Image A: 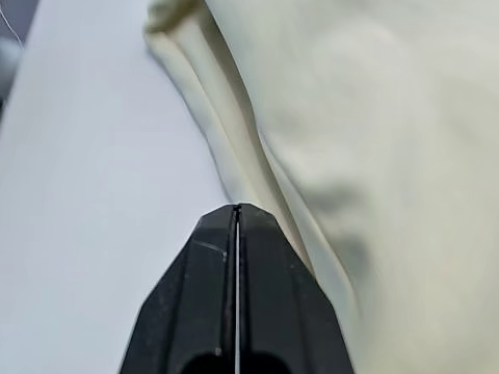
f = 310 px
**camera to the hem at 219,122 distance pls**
Around 12.0 cm.

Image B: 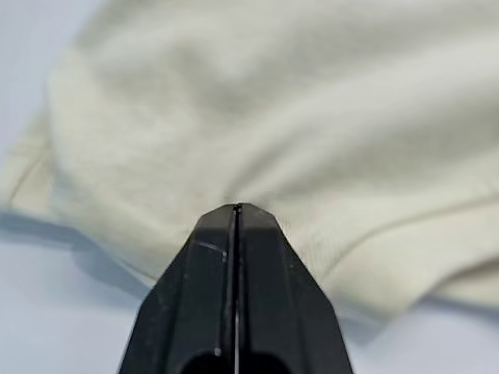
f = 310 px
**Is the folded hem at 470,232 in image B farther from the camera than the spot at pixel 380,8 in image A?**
Nope.

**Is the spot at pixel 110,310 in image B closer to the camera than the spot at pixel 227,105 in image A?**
Yep.

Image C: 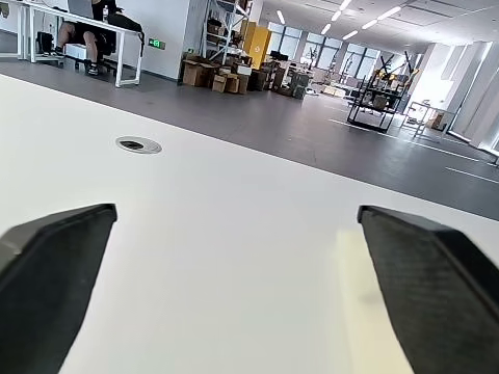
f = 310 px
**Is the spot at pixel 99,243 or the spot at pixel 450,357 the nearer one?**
The spot at pixel 450,357.

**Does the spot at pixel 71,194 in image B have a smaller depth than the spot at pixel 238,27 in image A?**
Yep.

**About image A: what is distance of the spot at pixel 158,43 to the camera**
Around 13.7 cm.

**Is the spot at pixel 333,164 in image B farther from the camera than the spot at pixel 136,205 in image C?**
Nope.

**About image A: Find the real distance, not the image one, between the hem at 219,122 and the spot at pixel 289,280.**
Around 7.4 cm.

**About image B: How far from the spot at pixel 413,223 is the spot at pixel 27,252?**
Around 11.2 cm.

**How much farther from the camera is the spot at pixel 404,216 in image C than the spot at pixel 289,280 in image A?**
2.4 cm.

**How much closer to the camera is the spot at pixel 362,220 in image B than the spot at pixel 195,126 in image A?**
3.5 cm.

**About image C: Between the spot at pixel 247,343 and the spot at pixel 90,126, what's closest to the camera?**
The spot at pixel 247,343.

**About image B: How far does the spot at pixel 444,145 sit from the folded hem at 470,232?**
Around 2.6 cm.

